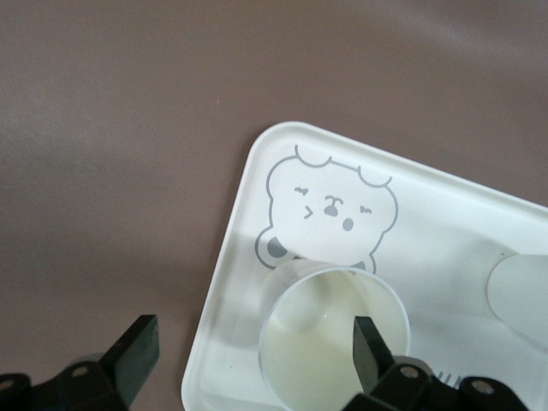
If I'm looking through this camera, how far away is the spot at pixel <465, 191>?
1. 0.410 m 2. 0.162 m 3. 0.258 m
3
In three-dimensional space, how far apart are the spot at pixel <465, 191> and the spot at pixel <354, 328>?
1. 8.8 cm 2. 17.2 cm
2
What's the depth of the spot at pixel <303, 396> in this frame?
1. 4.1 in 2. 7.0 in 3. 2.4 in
2
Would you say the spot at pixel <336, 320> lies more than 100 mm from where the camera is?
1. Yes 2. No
1
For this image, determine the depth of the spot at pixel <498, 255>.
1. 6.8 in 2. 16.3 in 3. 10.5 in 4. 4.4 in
3
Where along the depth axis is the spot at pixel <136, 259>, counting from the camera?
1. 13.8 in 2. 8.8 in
2
